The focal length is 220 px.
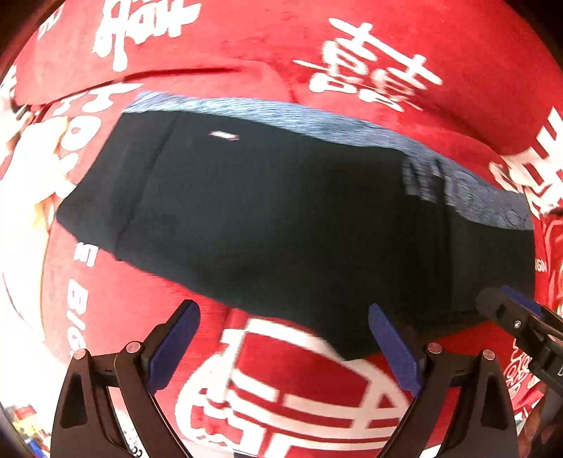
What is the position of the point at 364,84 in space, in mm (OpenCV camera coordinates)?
(116, -221, 234)

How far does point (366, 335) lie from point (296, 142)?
0.17 metres

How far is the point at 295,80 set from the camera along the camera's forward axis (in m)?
0.25

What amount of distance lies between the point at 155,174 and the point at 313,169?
0.14 metres

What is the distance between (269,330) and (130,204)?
0.529 feet

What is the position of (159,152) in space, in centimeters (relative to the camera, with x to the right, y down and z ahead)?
(-11.1, -7.9, 16.1)

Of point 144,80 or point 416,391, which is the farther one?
point 144,80

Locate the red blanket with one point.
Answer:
[352,53]

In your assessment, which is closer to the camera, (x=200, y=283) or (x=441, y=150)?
(x=200, y=283)

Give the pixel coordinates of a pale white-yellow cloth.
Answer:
(32,169)

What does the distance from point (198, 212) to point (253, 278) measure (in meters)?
0.07

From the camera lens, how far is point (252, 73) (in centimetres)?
22.2

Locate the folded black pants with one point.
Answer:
(282, 211)

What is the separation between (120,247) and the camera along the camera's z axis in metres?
0.14

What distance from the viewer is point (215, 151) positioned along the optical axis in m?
0.17

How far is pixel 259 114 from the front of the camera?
0.18 metres

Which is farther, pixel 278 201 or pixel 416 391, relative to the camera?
pixel 278 201

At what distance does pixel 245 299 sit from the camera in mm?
154

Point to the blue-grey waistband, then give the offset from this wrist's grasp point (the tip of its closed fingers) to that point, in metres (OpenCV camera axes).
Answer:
(282, 113), offset (-0.001, -0.154, 0.049)

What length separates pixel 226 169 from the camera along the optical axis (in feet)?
0.56

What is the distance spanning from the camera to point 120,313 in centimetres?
15.4
